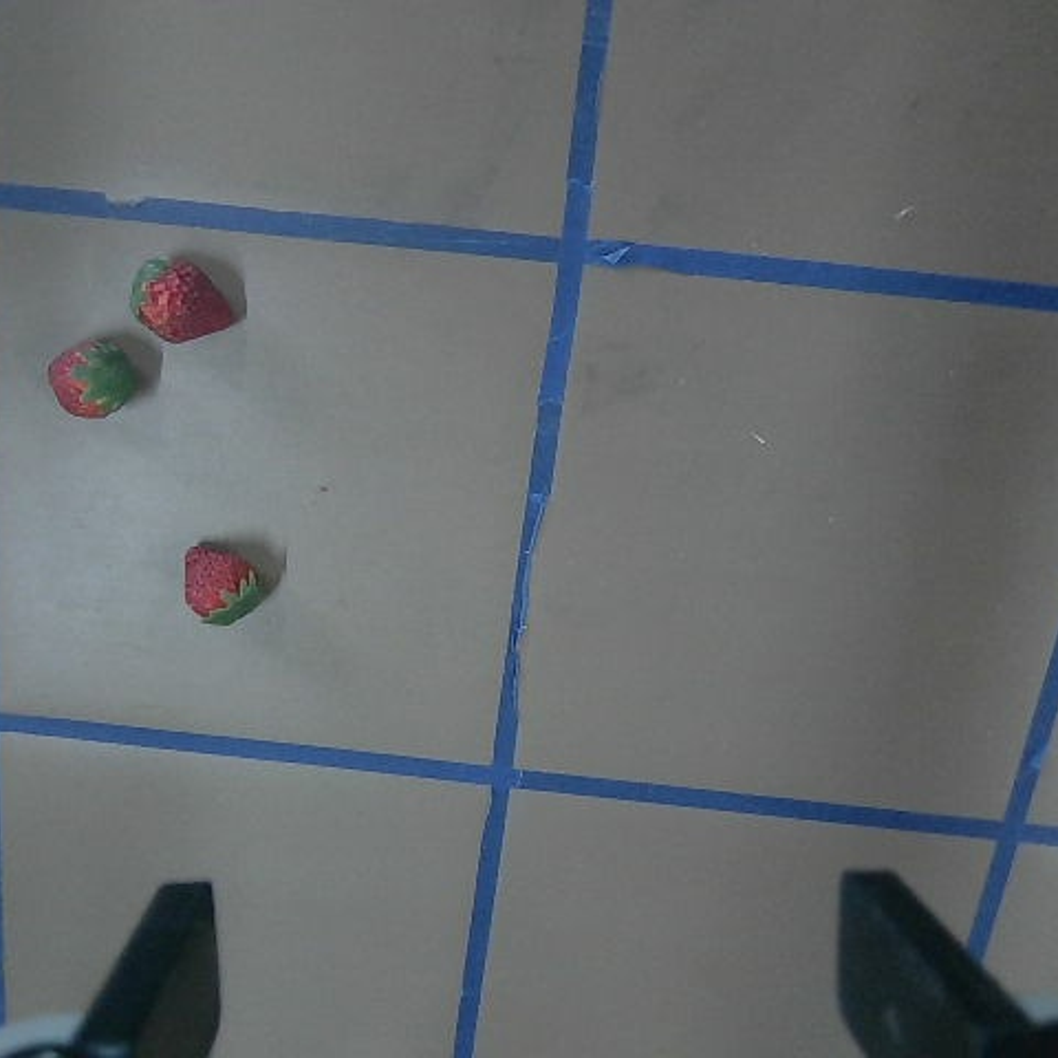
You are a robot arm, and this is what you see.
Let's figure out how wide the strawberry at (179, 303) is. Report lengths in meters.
That'd be about 0.035 m.
